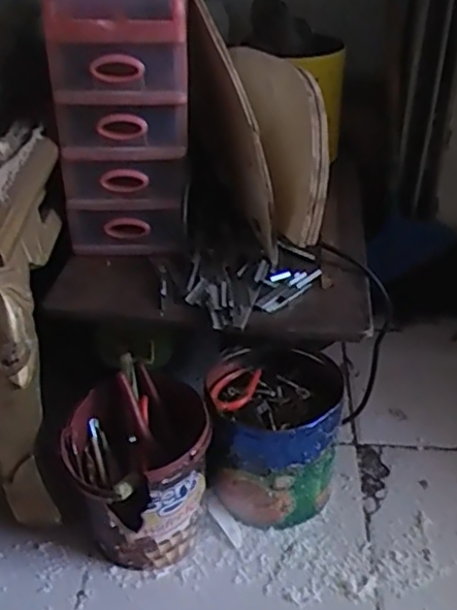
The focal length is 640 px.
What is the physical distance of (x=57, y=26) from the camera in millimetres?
623

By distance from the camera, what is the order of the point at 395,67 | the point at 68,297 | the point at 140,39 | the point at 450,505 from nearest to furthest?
the point at 140,39
the point at 68,297
the point at 450,505
the point at 395,67

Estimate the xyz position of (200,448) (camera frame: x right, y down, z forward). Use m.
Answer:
(-0.027, 0.137, 0.616)

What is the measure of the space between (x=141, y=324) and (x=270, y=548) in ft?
0.91

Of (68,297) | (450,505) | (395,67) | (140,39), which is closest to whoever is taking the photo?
(140,39)

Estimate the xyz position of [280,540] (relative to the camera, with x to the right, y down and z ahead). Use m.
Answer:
(0.056, 0.255, 0.700)

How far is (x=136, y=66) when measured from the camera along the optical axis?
0.61m

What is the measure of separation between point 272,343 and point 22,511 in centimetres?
32.6

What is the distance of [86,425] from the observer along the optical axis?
2.208 feet

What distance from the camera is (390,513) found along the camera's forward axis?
0.73 metres

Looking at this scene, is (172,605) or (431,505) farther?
(431,505)

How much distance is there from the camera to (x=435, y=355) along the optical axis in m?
0.96

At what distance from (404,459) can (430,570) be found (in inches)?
5.82

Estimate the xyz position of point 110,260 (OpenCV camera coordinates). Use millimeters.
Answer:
(-129, -49, 702)

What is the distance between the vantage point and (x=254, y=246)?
69.6cm

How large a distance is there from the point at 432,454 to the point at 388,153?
443 mm

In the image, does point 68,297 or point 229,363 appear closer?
point 68,297

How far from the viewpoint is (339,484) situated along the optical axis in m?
0.76

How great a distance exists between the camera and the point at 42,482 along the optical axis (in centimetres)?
65.8

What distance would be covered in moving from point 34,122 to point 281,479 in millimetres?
448

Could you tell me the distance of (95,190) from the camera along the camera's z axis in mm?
669

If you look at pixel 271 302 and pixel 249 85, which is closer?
pixel 271 302

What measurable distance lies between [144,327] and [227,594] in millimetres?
281
